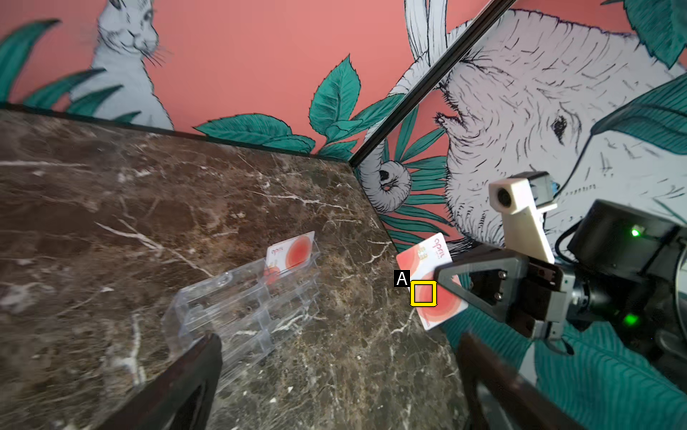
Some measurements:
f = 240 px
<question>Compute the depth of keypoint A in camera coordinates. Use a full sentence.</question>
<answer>From the viewpoint of this photo, keypoint A is 250 millimetres away.</answer>
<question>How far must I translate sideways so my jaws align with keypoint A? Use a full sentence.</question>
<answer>Taken left-right from the claw, keypoint A is located 93 millimetres to the right.</answer>
